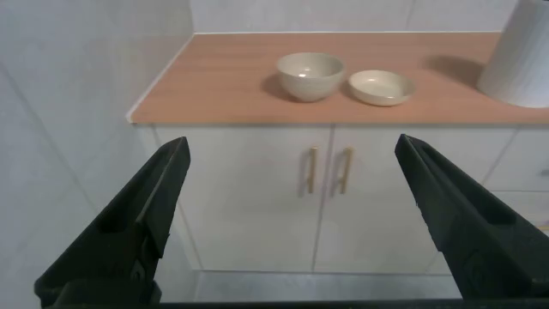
| the bowl near 310,82 est. width | 124 mm |
| sensor-to-bowl near 310,82 distance | 540 mm |
